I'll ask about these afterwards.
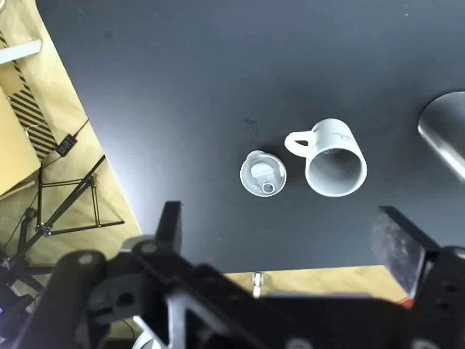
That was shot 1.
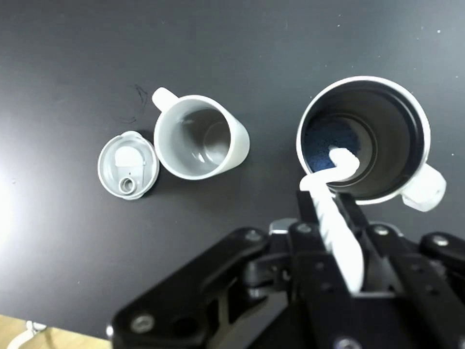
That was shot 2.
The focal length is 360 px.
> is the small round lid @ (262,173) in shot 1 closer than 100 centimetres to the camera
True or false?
True.
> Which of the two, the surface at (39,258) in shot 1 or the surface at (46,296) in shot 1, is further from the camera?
The surface at (39,258) in shot 1 lies farther out.
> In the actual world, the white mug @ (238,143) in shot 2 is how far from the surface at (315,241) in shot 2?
Looks like 27.9 centimetres.
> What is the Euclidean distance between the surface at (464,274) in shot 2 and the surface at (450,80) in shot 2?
They're about 40.0 centimetres apart.
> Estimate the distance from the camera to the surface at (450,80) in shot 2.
Around 42.0 centimetres.
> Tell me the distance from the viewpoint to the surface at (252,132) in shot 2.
It's 48.0 centimetres away.
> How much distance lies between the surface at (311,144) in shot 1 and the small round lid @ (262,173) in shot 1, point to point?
Looks like 14.8 centimetres.
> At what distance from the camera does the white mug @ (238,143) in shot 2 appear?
That's 39.0 centimetres.
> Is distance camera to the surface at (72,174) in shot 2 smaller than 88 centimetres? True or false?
True.
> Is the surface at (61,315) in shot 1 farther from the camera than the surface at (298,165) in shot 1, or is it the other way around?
The surface at (298,165) in shot 1 is further.
